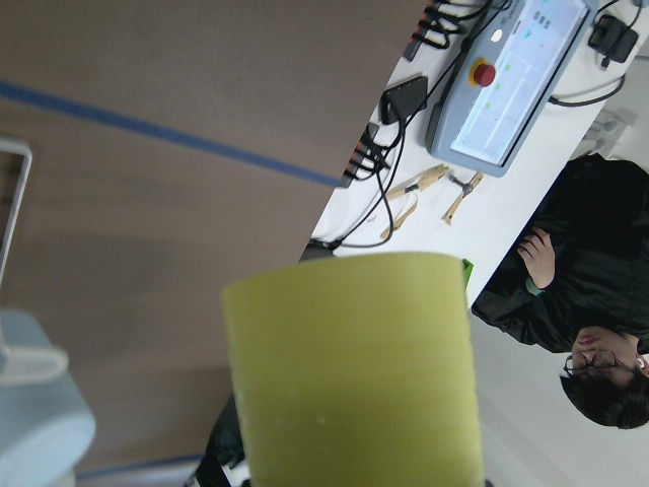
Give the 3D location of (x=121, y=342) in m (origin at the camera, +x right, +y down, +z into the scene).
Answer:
(-0.188, 0.093, 0.431)

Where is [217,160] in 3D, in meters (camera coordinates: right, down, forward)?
(-0.089, -0.067, 0.385)

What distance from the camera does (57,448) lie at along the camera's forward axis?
9.30 inches

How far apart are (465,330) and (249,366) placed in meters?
0.061

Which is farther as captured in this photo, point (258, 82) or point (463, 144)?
point (463, 144)

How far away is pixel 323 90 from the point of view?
406mm

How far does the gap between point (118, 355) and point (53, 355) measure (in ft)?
0.820

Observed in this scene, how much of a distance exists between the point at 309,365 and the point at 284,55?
31.3 cm

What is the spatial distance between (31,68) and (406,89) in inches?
16.33

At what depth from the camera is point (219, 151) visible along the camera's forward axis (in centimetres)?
38.1

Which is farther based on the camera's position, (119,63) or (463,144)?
(463,144)

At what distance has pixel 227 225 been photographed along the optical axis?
1.401ft

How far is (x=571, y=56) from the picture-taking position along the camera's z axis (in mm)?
727

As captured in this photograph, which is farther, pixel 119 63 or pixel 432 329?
pixel 119 63

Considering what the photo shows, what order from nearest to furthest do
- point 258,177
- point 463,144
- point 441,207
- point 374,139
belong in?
point 258,177
point 374,139
point 463,144
point 441,207

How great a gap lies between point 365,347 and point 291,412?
0.078 feet

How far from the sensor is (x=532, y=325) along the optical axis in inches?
52.88

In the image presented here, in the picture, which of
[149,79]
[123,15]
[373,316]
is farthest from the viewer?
[149,79]

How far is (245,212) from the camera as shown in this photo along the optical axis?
43.0 cm

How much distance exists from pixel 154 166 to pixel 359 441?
0.302 meters

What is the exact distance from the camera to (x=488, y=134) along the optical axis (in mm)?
713

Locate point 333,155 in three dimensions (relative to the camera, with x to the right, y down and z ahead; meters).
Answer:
(0.007, -0.083, 0.452)

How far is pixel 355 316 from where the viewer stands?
109mm
